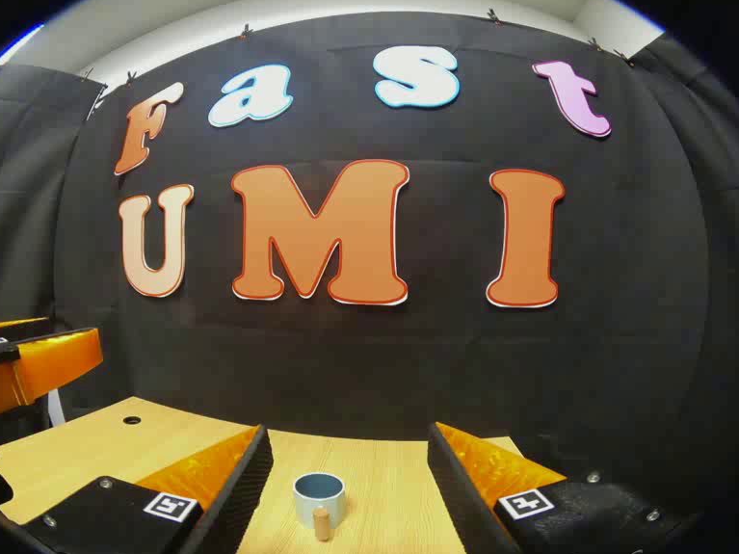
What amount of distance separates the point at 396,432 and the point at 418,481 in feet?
0.54

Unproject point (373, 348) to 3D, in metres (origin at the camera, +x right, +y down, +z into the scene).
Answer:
(0.009, 0.158, 0.588)

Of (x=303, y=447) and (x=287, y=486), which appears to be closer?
(x=287, y=486)

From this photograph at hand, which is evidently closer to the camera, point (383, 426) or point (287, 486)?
point (287, 486)

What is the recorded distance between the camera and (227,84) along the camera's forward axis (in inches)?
24.08

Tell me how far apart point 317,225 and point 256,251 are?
140mm

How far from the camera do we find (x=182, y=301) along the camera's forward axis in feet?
2.06

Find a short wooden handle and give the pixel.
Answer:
(323, 524)

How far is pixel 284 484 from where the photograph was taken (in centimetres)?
42.0

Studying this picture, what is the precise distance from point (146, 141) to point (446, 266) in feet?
2.89

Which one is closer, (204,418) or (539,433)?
(539,433)

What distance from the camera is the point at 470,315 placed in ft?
1.84

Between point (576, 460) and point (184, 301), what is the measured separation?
1.08m

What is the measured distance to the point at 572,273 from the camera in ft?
1.74

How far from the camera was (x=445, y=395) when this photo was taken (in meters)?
0.58

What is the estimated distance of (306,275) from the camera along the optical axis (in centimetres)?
59.0

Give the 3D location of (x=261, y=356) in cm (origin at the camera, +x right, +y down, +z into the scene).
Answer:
(-23.2, 19.2, 61.6)

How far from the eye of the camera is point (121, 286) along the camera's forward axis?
647 millimetres
